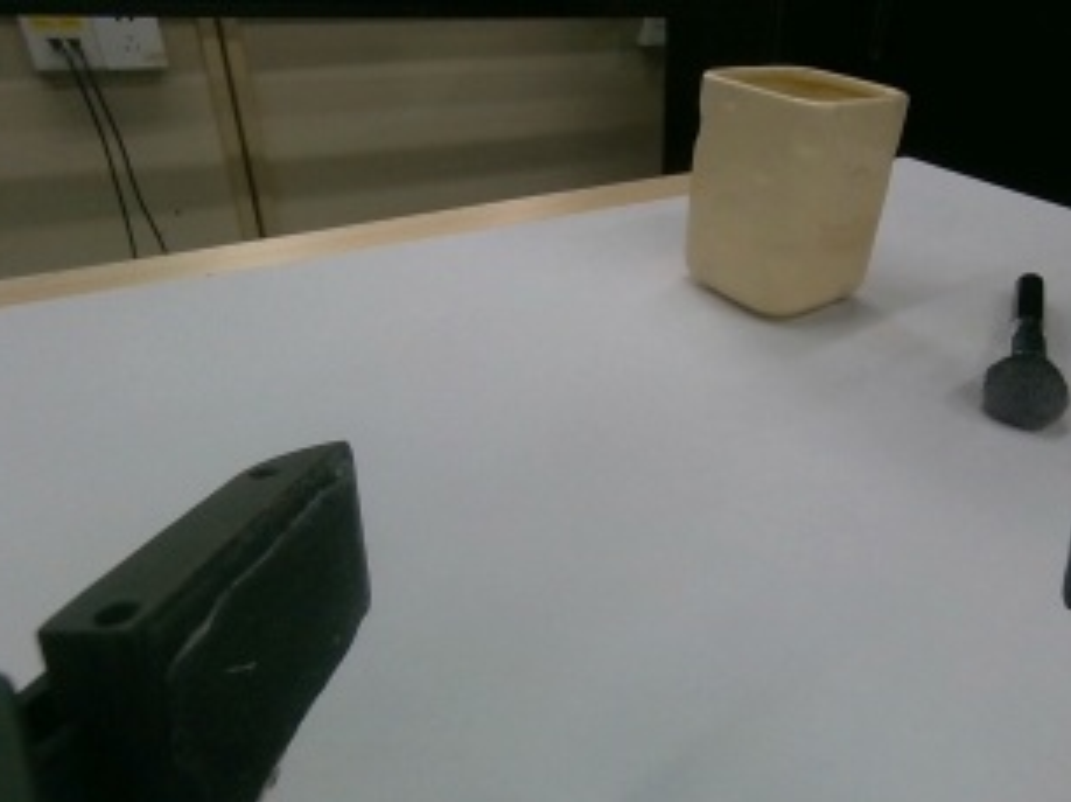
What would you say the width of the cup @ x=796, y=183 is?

roughly 9.7 centimeters

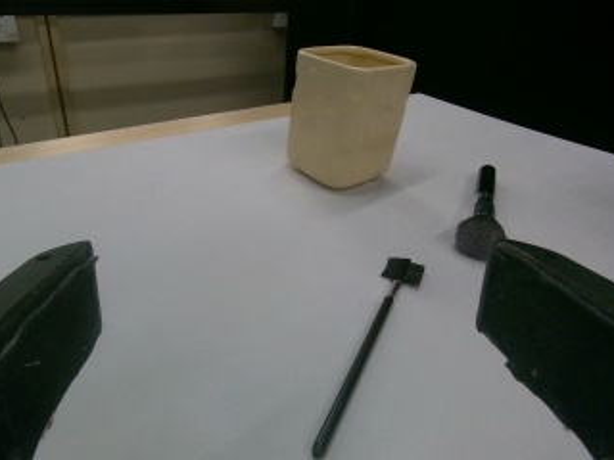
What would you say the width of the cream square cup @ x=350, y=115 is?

roughly 9.6 centimeters

